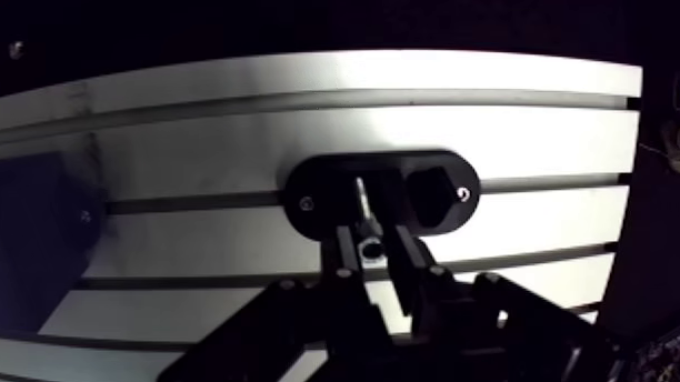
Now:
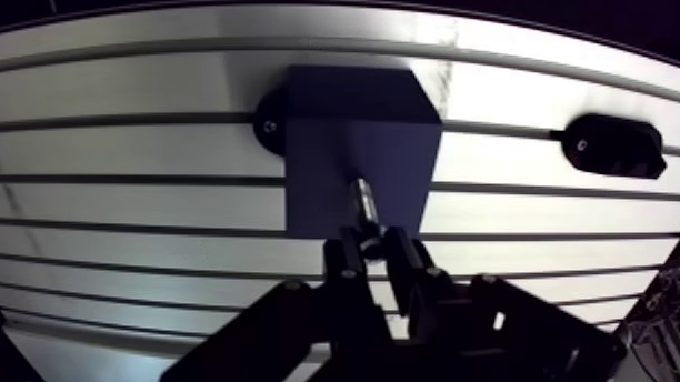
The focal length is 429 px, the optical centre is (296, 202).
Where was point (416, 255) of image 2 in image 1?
on the gripper
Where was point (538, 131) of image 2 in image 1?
[249, 199]
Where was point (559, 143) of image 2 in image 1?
[281, 209]
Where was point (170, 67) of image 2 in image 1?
out of view
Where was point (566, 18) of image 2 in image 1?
[223, 36]
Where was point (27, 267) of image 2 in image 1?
out of view
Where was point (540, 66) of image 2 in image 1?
[211, 109]
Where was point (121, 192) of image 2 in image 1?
out of view
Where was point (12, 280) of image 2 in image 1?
out of view
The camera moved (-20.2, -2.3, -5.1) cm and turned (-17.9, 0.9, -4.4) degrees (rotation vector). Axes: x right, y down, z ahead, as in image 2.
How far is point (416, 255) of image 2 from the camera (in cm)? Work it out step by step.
Same point in image 1: it moves with the camera, so can't triangulate
Depth by eye ≈ 15.2 cm
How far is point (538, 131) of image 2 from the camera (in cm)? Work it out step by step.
Same point in image 1: (249, 199)
Lens distortion: too large to triangulate
Depth by eye ≈ 27.1 cm
